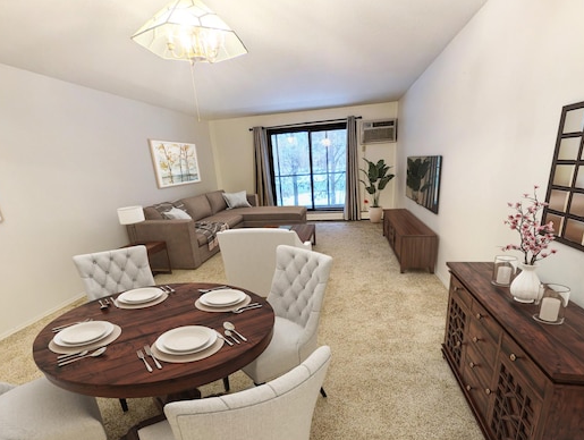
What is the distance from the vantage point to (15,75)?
9.33 feet

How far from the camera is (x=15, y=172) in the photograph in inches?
109

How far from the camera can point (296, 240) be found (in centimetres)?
259

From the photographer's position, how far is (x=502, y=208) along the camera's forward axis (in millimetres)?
1953

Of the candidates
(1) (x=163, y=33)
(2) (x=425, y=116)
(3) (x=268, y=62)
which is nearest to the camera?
(1) (x=163, y=33)

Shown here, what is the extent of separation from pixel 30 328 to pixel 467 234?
168 inches

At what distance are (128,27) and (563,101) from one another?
288 centimetres

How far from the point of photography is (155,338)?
124cm

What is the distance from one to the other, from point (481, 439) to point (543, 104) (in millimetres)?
1871

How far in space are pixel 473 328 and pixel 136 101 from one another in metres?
5.06

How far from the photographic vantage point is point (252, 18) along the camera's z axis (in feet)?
7.19

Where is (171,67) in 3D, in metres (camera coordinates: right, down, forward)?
(-1.27, -1.61, 3.10)

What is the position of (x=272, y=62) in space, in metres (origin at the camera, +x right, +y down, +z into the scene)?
(-0.20, -1.66, 3.08)

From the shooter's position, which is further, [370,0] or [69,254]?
[69,254]

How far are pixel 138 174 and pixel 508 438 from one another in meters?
4.92

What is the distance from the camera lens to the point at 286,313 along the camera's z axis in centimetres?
182

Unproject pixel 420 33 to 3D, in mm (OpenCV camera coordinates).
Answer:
(1166, -1677, 2596)

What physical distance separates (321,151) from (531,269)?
5634mm

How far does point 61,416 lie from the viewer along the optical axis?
1.13m

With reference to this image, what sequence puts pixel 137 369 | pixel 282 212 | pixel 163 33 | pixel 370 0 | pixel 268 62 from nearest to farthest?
1. pixel 137 369
2. pixel 163 33
3. pixel 370 0
4. pixel 268 62
5. pixel 282 212

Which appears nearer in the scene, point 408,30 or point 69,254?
point 408,30

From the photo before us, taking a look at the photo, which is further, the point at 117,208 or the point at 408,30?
the point at 117,208

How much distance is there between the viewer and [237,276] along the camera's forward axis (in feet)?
9.30
